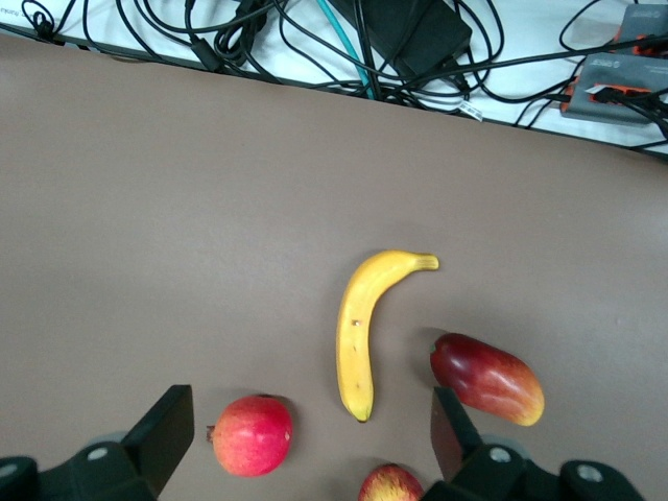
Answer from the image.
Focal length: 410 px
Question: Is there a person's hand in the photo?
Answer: No, there isn't.

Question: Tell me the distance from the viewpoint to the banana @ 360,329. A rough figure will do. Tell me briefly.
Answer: In this image, the depth of the banana @ 360,329 is roughly 0.42 metres.

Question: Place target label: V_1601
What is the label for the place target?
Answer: V_1601

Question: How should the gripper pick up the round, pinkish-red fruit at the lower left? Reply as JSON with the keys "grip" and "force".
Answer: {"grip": "close the jaws on opposite sides of its round body", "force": "gentle, to avoid bruising or crushing it"}

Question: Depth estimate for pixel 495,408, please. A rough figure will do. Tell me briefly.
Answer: From the viewpoint of this photo, pixel 495,408 is 0.39 metres away.

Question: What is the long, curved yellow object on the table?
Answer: It is a banana.

